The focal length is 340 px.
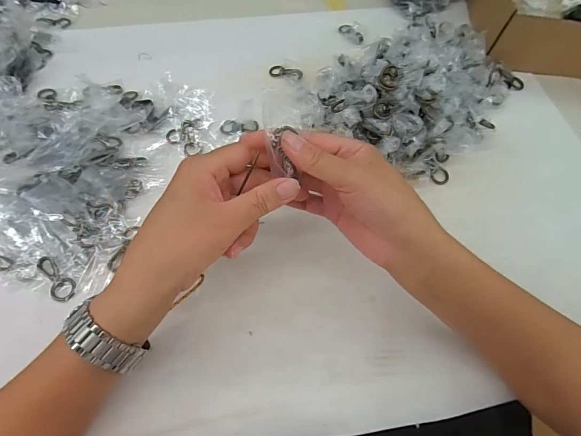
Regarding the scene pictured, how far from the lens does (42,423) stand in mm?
232

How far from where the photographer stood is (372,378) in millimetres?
299

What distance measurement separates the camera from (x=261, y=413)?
0.290 m

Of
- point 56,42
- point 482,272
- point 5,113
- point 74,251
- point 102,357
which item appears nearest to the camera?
point 102,357

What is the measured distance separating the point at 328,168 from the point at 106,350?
204 millimetres

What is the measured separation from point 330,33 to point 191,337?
1.584 feet

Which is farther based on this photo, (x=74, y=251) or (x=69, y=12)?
(x=69, y=12)

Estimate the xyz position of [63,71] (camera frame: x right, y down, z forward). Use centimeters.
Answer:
(-32.2, -20.7, 48.2)

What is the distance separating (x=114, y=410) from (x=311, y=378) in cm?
16.1

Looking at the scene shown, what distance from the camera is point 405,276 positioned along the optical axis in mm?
270

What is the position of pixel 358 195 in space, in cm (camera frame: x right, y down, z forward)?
(5.1, -1.7, 25.7)

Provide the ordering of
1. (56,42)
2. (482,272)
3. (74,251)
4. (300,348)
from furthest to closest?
(56,42), (74,251), (300,348), (482,272)

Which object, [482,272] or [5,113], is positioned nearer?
[482,272]

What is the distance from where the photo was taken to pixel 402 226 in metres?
0.245

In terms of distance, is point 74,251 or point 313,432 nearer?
point 313,432

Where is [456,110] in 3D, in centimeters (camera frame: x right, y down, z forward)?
(18.5, -12.0, 38.1)

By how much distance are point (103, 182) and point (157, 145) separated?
0.267ft

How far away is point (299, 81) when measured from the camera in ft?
1.551

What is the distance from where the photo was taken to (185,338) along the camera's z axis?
30.4cm

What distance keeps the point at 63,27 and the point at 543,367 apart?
0.719 metres

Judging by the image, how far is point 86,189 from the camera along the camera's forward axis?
1.210 ft

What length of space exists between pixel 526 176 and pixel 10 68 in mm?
674

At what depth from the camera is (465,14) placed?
0.546m
